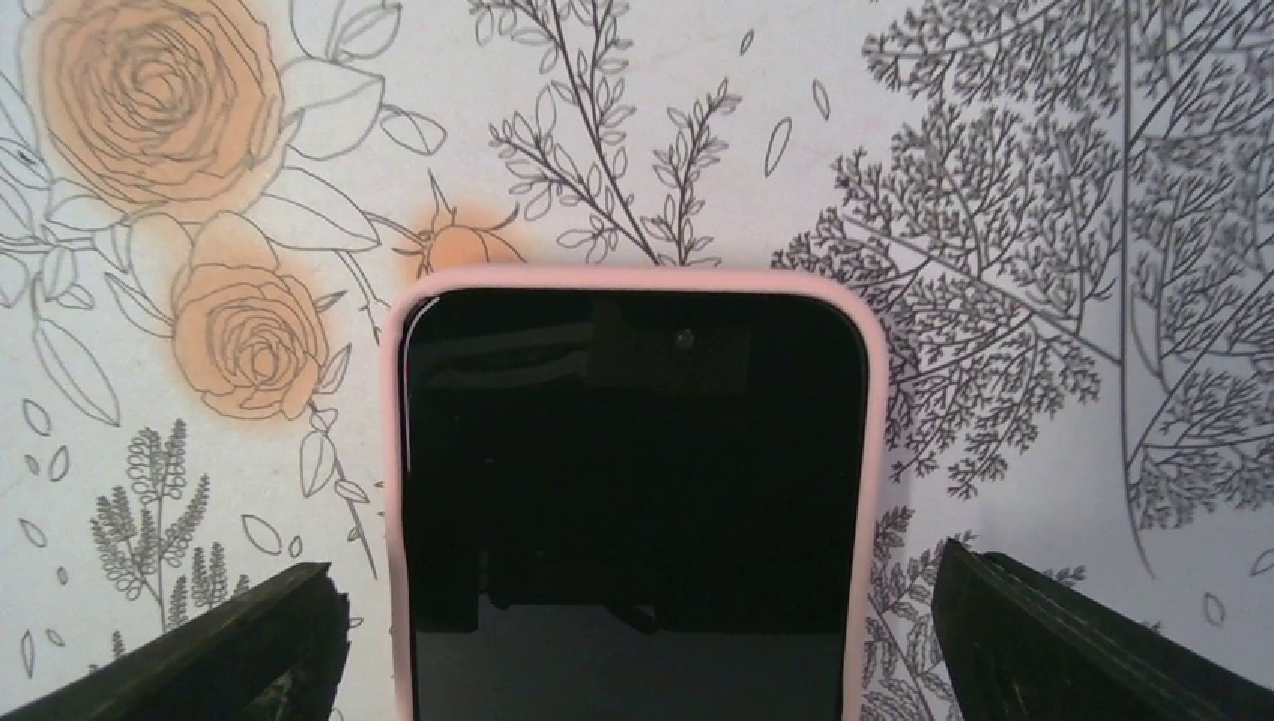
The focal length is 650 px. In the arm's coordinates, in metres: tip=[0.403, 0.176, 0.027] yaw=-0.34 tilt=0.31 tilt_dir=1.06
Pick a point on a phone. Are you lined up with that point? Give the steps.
Phone: at (634, 413)
Where the gripper would land: (651, 577)
Offset right in the picture ~ -0.002 m
Offset up in the picture ~ 0.027 m
Picture right, in the arm's axes = (cos(yaw), sin(yaw)) = (cos(-0.34), sin(-0.34)) = (0.943, -0.333)
Picture up, in the arm's axes = (-sin(yaw), cos(yaw)) = (0.333, 0.943)
Move = offset right * picture right + offset up * picture up = -0.002 * (0.943, -0.333) + 0.027 * (0.333, 0.943) = (0.007, 0.026) m
New position = tip + move = (0.403, 0.176) + (0.007, 0.026) = (0.410, 0.202) m
Length of the move = sqrt(0.007**2 + 0.026**2) = 0.027 m
Lined up (within 0.02 m)? 0.027 >= 0.02, so no
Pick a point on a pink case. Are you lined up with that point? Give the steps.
Pink case: at (475, 277)
Where the gripper would land: (651, 577)
Offset right in the picture ~ -0.025 m
Offset up in the picture ~ 0.047 m
Picture right, in the arm's axes = (cos(yaw), sin(yaw)) = (cos(-0.34), sin(-0.34)) = (0.943, -0.333)
Picture up, in the arm's axes = (-sin(yaw), cos(yaw)) = (0.333, 0.943)
Move = offset right * picture right + offset up * picture up = -0.025 * (0.943, -0.333) + 0.047 * (0.333, 0.943) = (-0.008, 0.053) m
New position = tip + move = (0.403, 0.176) + (-0.008, 0.053) = (0.395, 0.229) m
Length of the move = sqrt((-0.008)**2 + 0.053**2) = 0.054 m
Lined up (within 0.02 m)? 0.054 >= 0.02, so no
